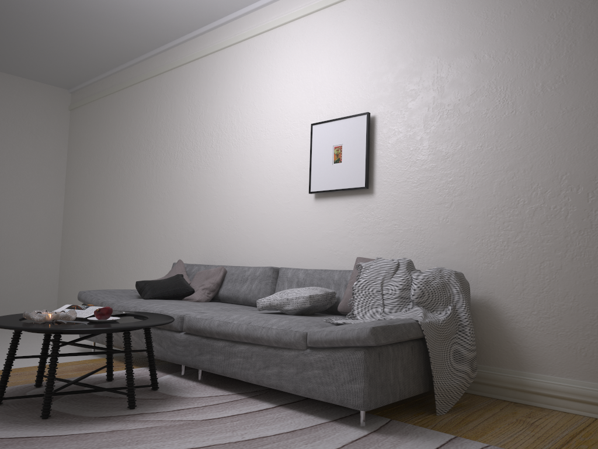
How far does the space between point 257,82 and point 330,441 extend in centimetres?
349

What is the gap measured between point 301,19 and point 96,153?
3775 millimetres

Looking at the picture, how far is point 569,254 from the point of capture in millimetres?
2921

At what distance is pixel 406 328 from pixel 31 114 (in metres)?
6.66

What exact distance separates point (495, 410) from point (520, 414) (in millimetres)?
131

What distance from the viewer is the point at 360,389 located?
7.86 ft

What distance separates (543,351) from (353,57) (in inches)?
100

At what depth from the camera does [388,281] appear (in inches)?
123

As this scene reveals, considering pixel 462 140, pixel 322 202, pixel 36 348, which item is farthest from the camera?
pixel 36 348

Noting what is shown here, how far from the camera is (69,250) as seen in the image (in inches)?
283

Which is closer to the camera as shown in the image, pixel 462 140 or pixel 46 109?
pixel 462 140

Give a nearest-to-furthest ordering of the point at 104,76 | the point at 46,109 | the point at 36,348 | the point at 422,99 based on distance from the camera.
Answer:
1. the point at 422,99
2. the point at 36,348
3. the point at 104,76
4. the point at 46,109

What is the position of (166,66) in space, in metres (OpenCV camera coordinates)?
(-1.74, -1.79, 5.85)

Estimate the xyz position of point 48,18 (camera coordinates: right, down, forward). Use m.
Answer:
(-2.77, -2.11, 5.29)

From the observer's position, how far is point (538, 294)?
3015 millimetres

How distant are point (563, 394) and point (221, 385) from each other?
1.98 m

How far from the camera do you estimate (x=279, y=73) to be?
4.63 m

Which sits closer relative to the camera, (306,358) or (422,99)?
(306,358)

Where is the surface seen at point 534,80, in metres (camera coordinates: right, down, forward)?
(1.30, -0.87, 3.13)

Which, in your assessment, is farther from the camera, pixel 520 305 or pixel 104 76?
pixel 104 76

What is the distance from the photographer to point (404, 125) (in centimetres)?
371

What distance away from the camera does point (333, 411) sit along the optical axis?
271 centimetres

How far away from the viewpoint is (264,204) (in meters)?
4.63
